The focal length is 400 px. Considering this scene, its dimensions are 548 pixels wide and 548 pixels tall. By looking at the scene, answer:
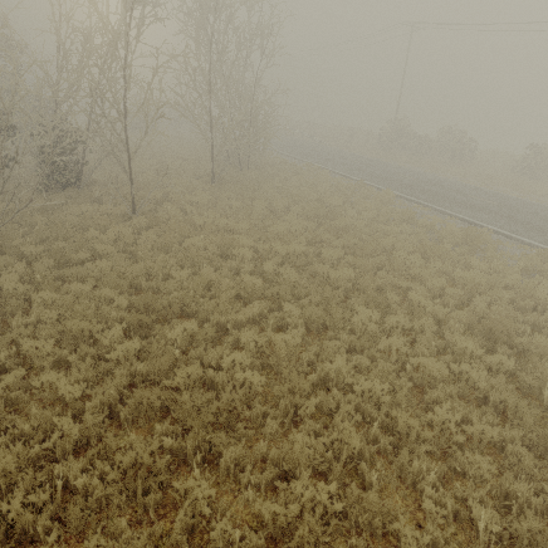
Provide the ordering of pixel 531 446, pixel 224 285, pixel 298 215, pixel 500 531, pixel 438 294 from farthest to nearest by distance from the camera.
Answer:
pixel 298 215 > pixel 438 294 > pixel 224 285 > pixel 531 446 > pixel 500 531

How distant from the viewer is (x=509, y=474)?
5411 mm

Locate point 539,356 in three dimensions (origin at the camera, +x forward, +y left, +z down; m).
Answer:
(7.55, -5.02, 1.52)

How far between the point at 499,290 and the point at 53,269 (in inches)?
444

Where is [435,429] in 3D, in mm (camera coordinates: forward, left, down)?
(6169, -2413, 2266)

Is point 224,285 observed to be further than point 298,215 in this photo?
No

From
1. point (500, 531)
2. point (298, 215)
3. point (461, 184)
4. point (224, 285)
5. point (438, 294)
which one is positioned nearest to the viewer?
point (500, 531)

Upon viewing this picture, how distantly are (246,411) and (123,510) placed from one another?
1.85m

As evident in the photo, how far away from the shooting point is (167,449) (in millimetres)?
5908

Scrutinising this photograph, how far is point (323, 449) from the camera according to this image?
576 centimetres

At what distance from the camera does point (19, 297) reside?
9.03 meters

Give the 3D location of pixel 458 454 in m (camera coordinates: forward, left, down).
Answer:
(5.94, -2.63, 2.53)

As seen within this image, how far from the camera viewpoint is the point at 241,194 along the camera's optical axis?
1820cm

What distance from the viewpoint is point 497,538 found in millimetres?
5076

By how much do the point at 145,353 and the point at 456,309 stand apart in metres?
7.09

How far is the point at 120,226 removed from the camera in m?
12.5

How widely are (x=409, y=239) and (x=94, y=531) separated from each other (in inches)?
477

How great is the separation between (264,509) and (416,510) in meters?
2.03

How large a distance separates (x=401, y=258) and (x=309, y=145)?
2813 centimetres

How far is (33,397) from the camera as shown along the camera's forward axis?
6885 mm

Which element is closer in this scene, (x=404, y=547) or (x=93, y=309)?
(x=404, y=547)

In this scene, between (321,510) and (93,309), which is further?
(93,309)

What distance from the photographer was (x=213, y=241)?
12389mm
